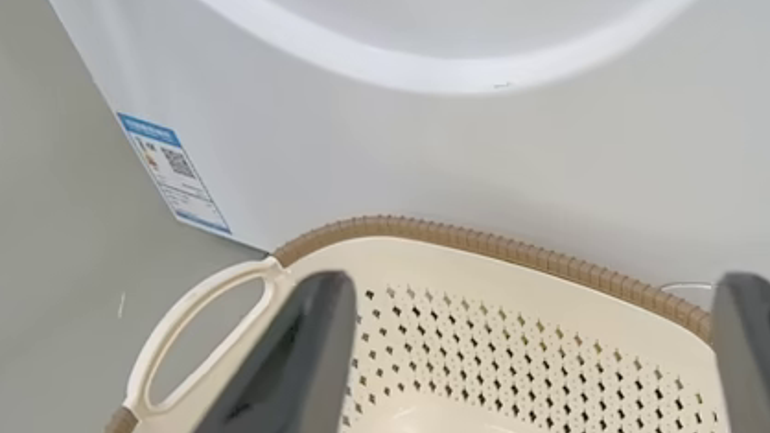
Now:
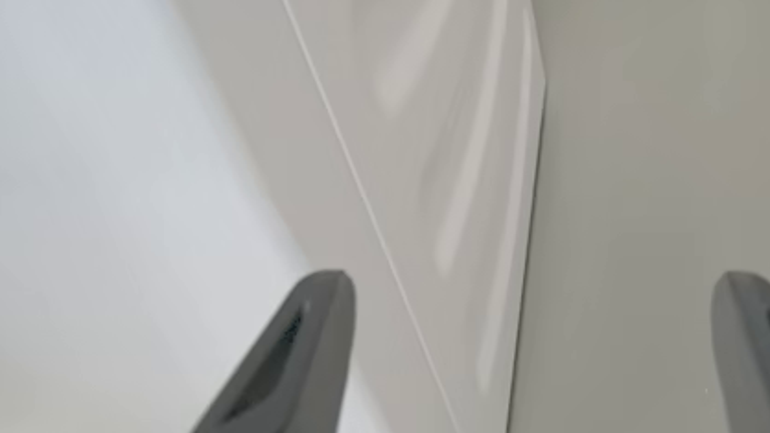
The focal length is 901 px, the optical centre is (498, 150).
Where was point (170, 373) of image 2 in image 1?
out of view
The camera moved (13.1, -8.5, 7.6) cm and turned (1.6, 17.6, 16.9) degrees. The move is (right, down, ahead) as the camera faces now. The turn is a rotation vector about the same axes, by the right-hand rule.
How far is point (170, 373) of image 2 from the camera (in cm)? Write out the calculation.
Same point in image 1: out of view, so can't triangulate
Depth ≈ 31.3 cm
